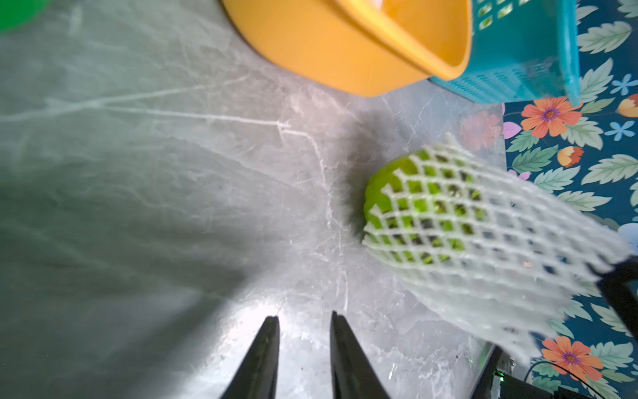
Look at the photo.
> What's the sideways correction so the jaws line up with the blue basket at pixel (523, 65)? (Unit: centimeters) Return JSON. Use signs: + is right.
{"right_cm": 18.9}
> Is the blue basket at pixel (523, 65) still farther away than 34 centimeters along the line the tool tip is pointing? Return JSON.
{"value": false}
